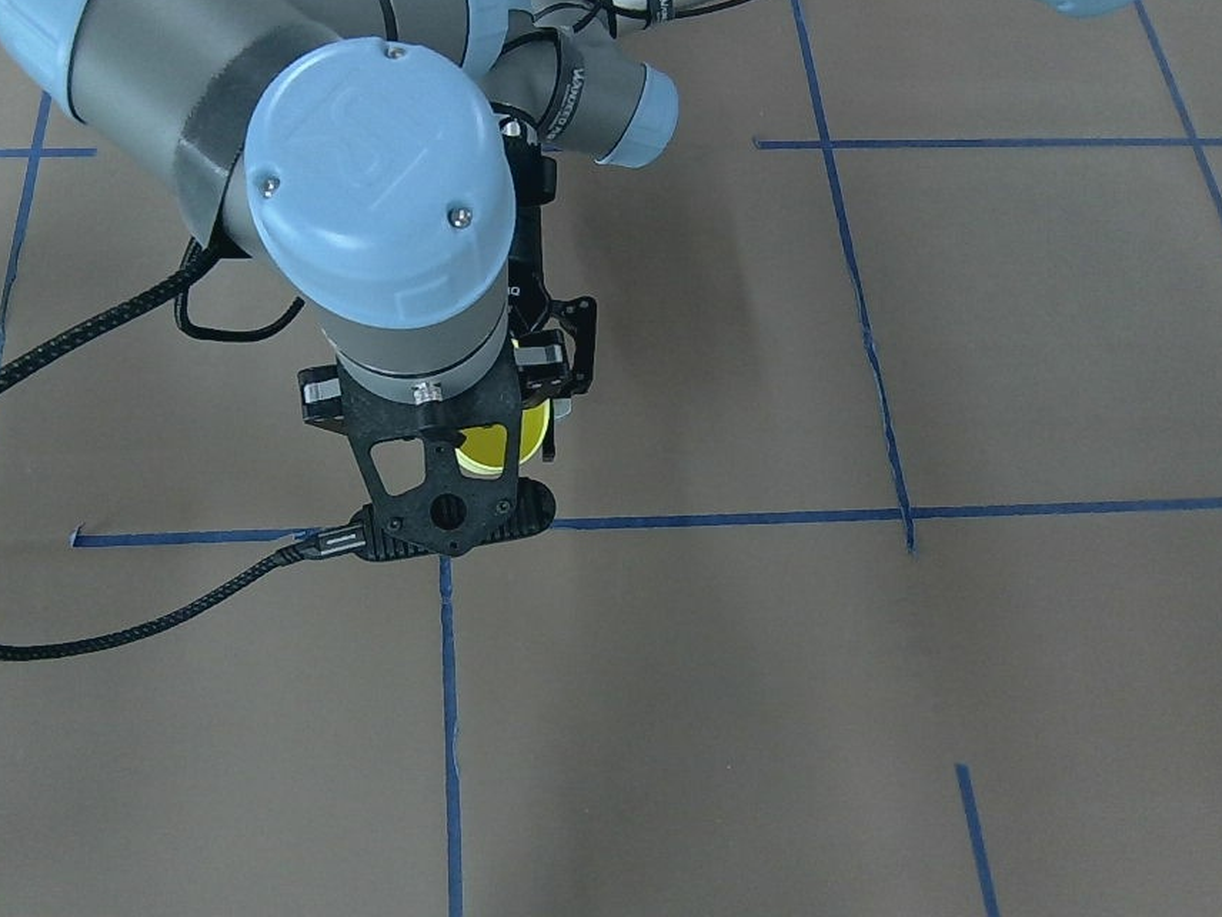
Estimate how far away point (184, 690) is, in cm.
77.6
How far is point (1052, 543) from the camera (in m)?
0.850
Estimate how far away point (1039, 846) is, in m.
0.753
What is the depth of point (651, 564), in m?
0.830
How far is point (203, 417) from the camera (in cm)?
87.1
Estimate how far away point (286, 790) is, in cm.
74.9
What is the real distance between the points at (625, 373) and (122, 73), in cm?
64.4
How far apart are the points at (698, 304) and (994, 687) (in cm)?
41.3
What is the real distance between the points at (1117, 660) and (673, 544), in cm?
37.4
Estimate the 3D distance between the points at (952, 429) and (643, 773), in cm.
41.9
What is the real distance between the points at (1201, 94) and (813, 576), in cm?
73.1
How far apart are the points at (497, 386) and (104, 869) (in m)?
0.545
